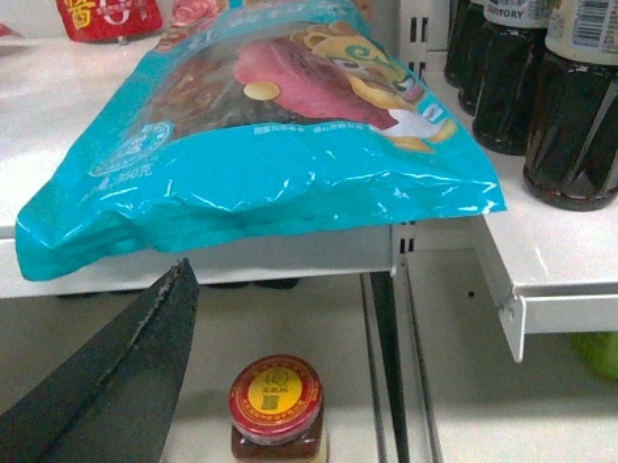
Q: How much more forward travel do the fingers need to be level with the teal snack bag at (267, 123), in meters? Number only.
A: 0.155
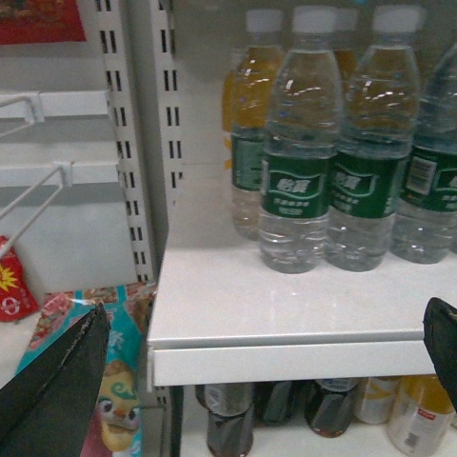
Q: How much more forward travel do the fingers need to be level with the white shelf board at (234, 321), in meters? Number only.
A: 0.164
